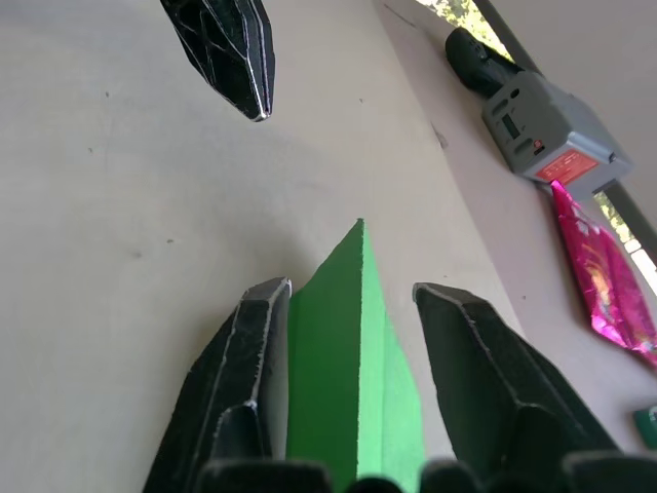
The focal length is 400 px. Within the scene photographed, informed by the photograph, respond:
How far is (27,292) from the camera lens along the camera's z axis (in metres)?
0.138

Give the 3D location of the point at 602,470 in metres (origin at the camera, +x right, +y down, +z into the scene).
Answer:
(0.030, 0.025, 0.044)

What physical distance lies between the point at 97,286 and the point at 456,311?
134 mm

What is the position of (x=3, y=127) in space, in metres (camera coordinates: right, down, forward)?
(-0.133, -0.047, 0.162)

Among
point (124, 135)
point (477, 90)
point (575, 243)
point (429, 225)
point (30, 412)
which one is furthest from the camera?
point (477, 90)

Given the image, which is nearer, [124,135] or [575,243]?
[124,135]

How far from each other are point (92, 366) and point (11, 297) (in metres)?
0.036

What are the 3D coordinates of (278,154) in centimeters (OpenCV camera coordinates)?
(-3.0, -5.4, 24.5)

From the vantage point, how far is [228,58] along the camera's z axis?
0.132 metres

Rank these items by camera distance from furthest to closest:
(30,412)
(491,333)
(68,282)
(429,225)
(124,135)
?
(429,225), (124,135), (68,282), (30,412), (491,333)

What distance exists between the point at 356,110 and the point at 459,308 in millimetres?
269

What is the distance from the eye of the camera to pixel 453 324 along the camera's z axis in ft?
0.268

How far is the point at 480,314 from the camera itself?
0.076 metres

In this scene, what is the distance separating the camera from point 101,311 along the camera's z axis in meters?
0.148

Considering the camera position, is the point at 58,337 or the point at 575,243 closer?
the point at 58,337

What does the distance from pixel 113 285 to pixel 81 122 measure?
0.272ft

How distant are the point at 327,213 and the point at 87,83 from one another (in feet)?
0.461

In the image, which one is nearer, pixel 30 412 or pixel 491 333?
pixel 491 333

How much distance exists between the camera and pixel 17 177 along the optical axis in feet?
0.511

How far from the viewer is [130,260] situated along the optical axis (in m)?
0.164

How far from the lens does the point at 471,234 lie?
31.9 cm

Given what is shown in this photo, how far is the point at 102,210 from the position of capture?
0.552ft
